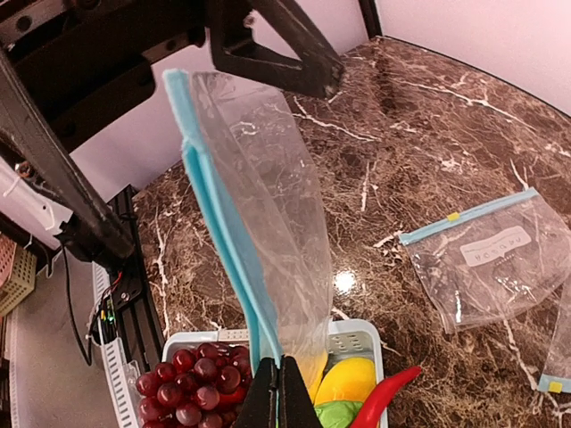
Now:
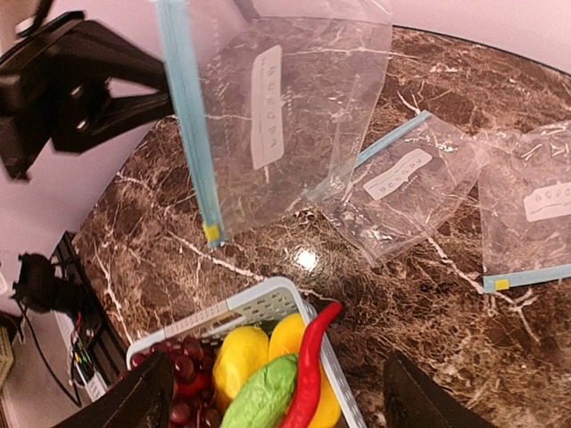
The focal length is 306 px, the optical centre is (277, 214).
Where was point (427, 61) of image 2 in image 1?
[544, 137]
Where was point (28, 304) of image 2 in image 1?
[71, 248]
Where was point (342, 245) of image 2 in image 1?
[421, 300]
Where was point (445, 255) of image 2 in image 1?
[514, 341]
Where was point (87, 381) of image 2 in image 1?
[105, 342]
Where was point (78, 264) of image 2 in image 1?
[133, 223]
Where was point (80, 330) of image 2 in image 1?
[115, 289]
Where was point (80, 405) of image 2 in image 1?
[90, 362]
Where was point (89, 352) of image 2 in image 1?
[117, 314]
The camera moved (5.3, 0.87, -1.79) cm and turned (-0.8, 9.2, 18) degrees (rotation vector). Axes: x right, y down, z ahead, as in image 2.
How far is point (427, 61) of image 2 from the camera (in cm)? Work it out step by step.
Match in image 1: (544, 137)
Lens distortion: too large to triangulate
Estimated depth ~ 39.7 cm
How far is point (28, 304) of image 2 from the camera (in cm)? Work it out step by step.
Match in image 1: (71, 248)
Lens distortion: too large to triangulate
Estimated depth ~ 35.5 cm
